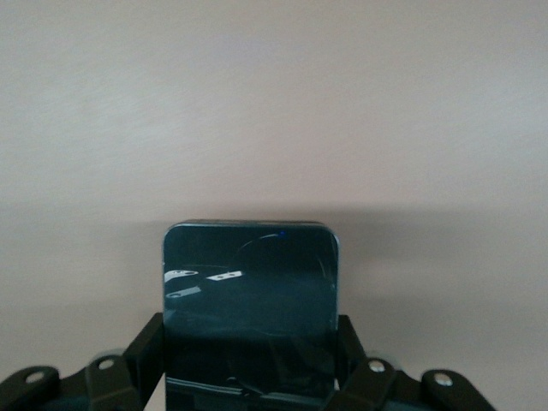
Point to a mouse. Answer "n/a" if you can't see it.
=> n/a
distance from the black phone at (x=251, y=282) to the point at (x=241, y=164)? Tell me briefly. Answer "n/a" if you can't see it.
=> It comes to 2.9 inches.
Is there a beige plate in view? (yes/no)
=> No
